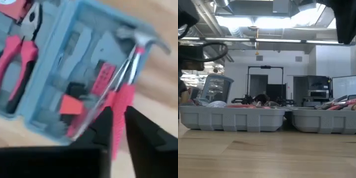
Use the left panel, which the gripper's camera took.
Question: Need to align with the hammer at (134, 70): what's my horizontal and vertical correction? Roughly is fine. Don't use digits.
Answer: Right by three centimetres, then up by zero centimetres

